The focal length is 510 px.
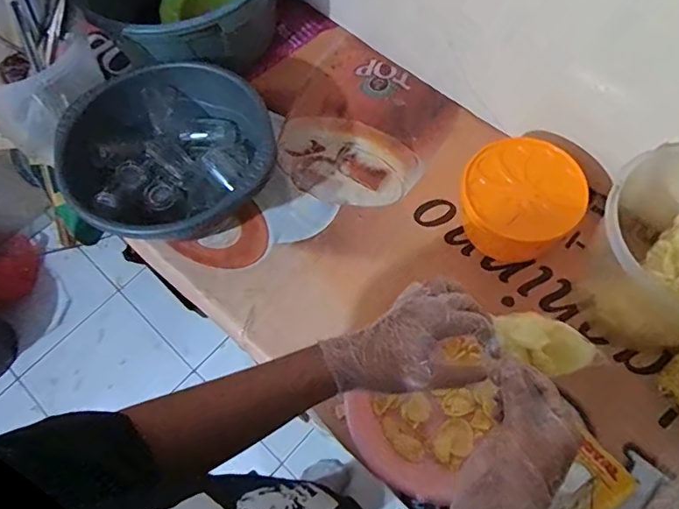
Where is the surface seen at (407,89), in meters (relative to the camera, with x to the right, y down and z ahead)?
(0.144, -0.342, 1.056)

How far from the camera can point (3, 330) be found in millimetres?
1622

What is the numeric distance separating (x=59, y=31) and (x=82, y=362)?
1080 millimetres

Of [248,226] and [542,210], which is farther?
[248,226]

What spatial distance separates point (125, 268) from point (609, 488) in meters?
1.542

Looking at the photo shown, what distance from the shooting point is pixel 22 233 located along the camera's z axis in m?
1.751

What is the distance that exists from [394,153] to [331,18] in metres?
0.367

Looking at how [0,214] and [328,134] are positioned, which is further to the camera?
[0,214]

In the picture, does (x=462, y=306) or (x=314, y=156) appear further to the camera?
(x=314, y=156)

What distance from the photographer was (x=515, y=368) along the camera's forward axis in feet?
1.638

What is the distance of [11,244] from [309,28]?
1265 mm

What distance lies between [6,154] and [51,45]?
2.797ft

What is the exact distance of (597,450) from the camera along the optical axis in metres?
0.737

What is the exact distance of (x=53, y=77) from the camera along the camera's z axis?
83.9 centimetres

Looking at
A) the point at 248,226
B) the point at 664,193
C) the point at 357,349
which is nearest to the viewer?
the point at 357,349

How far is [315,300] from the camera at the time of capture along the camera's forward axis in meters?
0.881

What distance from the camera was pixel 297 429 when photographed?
1.459 m

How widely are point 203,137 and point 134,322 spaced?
939mm

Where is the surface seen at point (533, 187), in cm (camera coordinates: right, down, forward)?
(31.7, -11.0, 82.3)

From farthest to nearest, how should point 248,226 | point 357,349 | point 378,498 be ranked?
point 378,498 → point 248,226 → point 357,349

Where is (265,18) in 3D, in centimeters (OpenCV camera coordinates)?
(-15.6, -50.6, 109.6)

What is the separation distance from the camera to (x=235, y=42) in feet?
3.526

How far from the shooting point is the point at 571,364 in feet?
1.710
